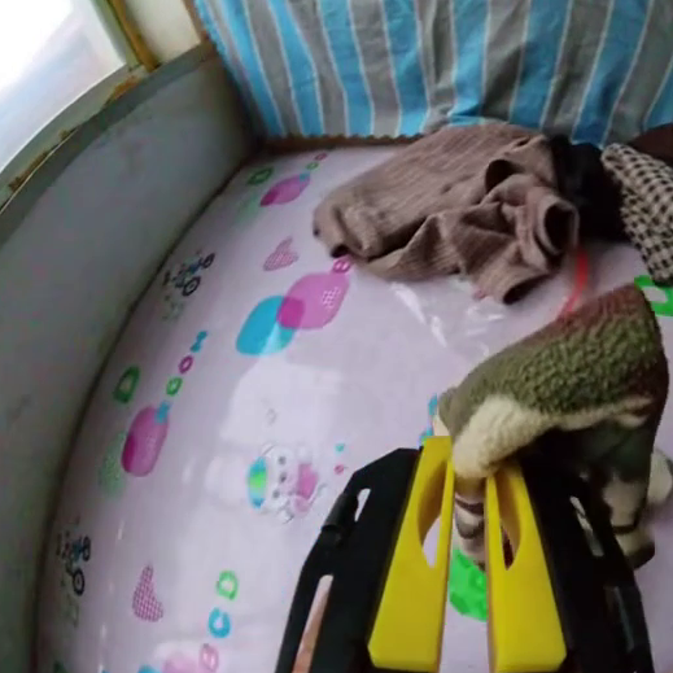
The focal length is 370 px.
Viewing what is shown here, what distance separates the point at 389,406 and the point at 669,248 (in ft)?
1.70

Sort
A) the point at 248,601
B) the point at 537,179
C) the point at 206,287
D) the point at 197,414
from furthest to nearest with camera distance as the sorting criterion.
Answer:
the point at 206,287
the point at 197,414
the point at 537,179
the point at 248,601

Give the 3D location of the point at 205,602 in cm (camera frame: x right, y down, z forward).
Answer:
(-21.9, 35.4, 43.3)

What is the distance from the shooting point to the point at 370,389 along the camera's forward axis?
20.62 inches

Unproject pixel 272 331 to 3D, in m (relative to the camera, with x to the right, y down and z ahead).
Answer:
(-0.114, -0.012, 0.682)

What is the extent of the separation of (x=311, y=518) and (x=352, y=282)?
0.41 meters

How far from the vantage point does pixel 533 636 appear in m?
0.04

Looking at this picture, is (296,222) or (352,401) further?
(296,222)

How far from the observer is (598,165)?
0.53m

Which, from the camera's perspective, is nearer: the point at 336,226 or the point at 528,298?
the point at 528,298

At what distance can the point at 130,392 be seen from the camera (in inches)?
30.55

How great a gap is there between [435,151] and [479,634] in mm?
884

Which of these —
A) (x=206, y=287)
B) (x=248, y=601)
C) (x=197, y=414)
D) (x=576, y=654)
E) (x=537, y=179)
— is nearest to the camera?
(x=576, y=654)

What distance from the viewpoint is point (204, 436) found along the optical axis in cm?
60.3

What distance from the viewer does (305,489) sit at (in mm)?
460

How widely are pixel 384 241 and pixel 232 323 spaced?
331mm

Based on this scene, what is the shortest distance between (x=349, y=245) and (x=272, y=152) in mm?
729

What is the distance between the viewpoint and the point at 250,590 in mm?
417

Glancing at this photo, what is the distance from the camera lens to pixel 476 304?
1.785 feet

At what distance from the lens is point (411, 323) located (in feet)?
1.87

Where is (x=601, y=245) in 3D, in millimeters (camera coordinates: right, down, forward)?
(441, -193, 539)

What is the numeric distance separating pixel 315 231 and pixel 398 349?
34.2 centimetres
